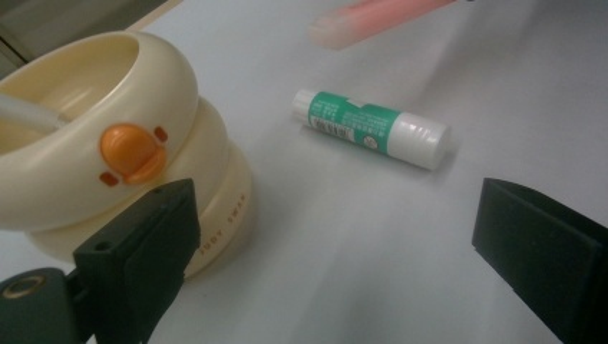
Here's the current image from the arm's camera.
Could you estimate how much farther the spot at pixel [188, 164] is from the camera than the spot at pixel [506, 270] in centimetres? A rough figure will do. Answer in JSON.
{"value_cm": 5}
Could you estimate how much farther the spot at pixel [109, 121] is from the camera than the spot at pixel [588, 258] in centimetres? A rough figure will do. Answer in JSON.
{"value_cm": 4}
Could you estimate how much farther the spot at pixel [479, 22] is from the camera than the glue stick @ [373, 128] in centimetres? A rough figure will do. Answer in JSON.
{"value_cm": 7}
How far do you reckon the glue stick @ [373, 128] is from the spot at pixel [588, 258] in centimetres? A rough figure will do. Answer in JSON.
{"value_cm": 12}
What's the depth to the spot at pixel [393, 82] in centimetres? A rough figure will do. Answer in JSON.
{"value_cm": 23}
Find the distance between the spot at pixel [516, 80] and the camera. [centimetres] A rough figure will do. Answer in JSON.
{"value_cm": 20}
